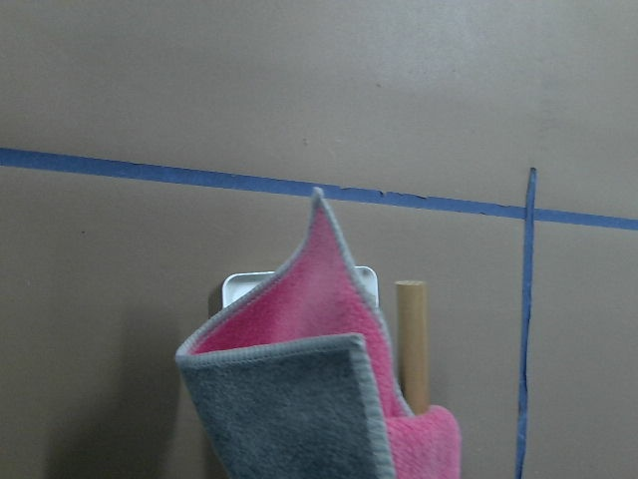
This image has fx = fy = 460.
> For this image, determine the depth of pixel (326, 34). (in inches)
Around 12.7 in.
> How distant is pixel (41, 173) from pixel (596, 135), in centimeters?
Around 42.9 cm.
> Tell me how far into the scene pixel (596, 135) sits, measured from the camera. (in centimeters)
Around 40.5 cm.
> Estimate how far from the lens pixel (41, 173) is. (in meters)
Around 0.265 m.
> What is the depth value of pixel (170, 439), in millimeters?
Around 284 mm.
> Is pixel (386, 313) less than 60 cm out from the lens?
Yes.
